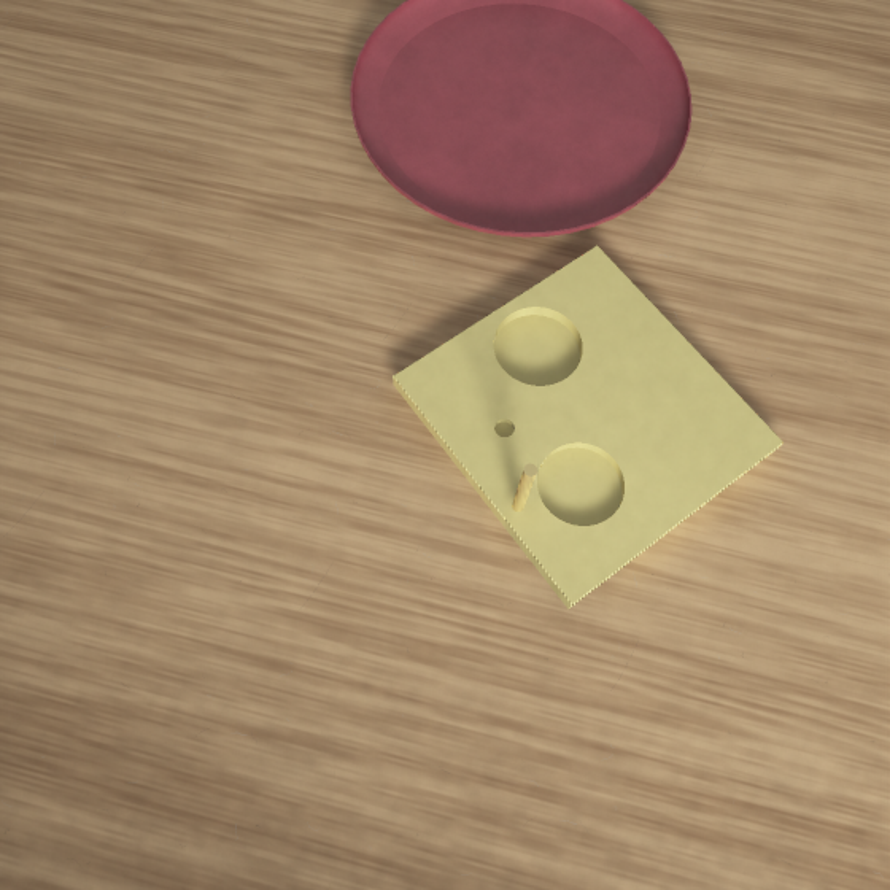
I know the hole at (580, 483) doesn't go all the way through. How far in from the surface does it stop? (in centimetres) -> 0.7cm
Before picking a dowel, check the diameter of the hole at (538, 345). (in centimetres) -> 4.8cm
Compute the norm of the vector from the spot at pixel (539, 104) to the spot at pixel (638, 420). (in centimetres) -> 22.2cm
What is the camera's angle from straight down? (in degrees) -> 21°
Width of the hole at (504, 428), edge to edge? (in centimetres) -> 1.0cm
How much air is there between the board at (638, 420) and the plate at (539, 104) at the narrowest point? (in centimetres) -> 1.2cm
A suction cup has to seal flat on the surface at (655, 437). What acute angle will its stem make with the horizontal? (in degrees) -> 90°
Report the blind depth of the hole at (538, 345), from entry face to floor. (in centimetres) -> 0.8cm
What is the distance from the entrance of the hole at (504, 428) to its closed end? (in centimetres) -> 0.4cm
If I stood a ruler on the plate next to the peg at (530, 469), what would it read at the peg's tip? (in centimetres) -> 5.4cm
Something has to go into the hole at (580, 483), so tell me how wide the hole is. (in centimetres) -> 4.4cm
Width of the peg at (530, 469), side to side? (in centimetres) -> 0.6cm
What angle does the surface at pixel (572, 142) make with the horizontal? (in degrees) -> 0°
